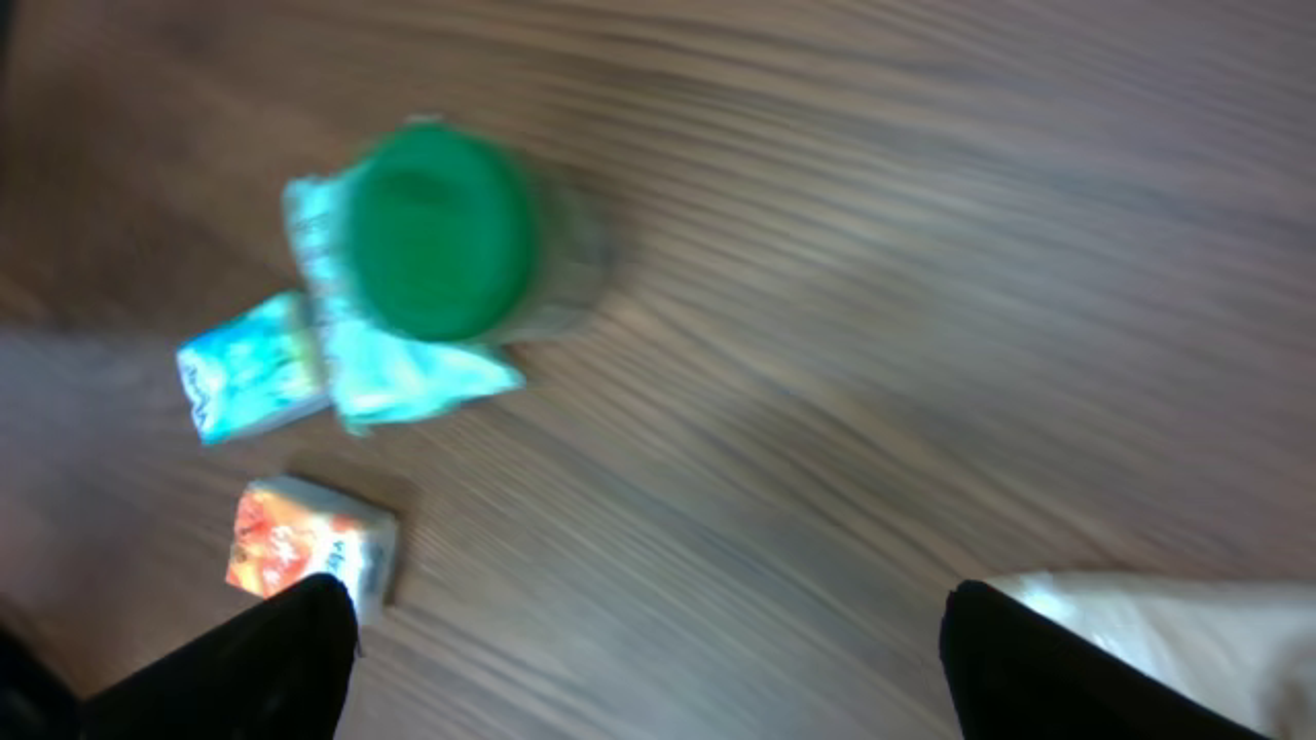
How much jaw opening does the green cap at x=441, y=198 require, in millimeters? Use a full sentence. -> The width across the green cap at x=441, y=198 works out to 60 millimeters.
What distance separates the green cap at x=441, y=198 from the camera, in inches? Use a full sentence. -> The distance between the lens and the green cap at x=441, y=198 is 7.7 inches.
